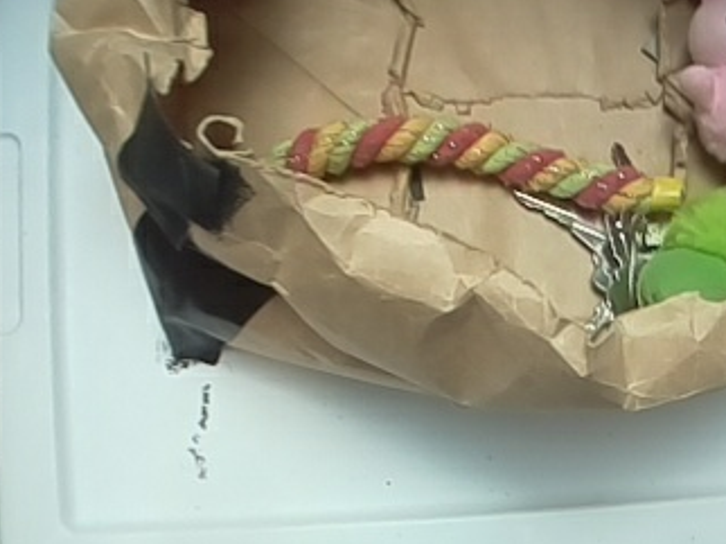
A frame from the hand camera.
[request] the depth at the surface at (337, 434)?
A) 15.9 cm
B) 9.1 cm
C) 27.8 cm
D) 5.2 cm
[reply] C
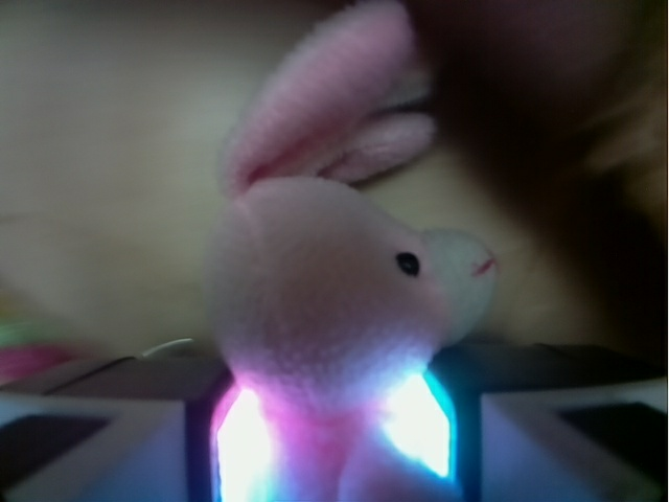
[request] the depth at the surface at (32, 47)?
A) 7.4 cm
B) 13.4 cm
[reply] A
